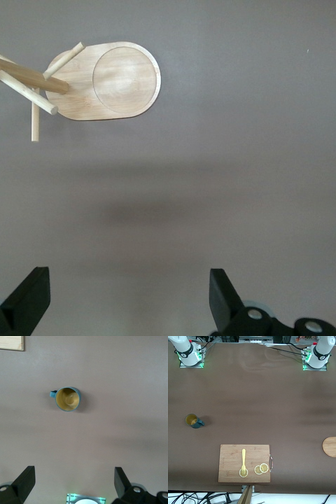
L/R offset from the fingertips to the rack located at column 111, row 81 (m): 0.057 to the left
approach-axis distance from the fingertips to the rack located at column 111, row 81 (m): 0.345
Fingers up or down in cam image for the rack located at column 111, row 81: up
